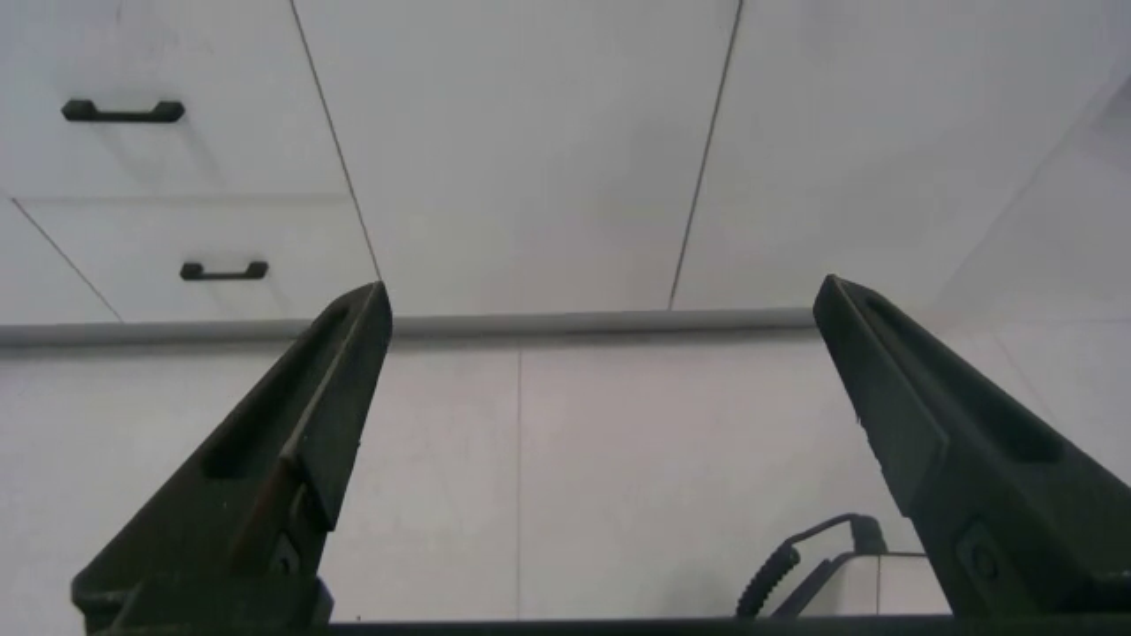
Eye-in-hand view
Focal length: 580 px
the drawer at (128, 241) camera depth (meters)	0.66
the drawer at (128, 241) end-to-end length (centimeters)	36
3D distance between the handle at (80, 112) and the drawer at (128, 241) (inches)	7
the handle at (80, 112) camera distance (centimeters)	52
